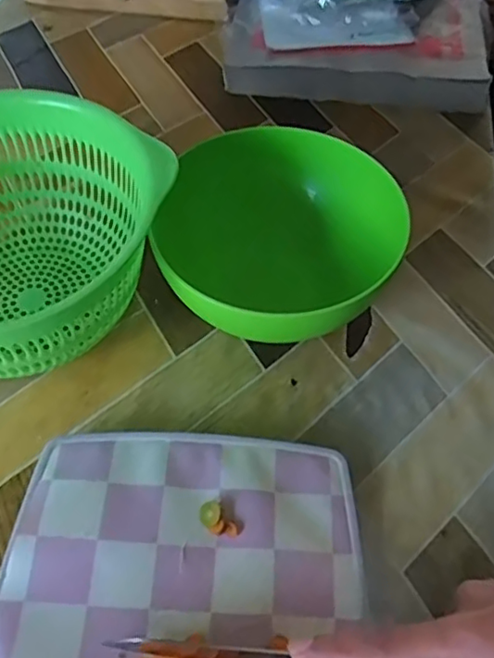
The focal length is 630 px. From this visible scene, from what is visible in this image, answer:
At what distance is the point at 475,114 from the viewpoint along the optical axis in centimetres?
63.8

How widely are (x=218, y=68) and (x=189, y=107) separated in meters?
0.07

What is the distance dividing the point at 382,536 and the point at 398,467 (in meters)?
0.05

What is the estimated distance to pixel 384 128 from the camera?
24.95 inches

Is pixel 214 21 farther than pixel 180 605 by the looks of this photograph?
Yes

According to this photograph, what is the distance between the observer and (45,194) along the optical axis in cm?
51.6

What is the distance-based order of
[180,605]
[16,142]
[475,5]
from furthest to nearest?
[475,5] → [16,142] → [180,605]

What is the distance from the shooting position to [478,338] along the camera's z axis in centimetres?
49.1

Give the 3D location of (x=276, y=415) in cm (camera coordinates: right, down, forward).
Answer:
(2.1, 6.2, 45.1)

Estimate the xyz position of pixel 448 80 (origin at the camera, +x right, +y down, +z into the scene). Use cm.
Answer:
(20.7, -25.7, 63.2)

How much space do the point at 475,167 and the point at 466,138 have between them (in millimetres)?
33

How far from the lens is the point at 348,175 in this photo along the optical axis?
47.3 centimetres

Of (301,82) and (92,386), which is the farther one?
(301,82)

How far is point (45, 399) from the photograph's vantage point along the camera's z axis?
17.98 inches

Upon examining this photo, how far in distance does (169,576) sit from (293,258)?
259 mm

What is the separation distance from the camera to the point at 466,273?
20.73 inches

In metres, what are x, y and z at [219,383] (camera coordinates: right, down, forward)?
(-0.020, 0.040, 0.464)

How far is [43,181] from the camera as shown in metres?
0.51

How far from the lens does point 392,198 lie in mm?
459

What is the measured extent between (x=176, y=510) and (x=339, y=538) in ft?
0.34

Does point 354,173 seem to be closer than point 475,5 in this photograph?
Yes

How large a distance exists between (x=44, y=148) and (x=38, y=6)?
0.35 m

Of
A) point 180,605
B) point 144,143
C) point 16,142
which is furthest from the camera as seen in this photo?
point 16,142
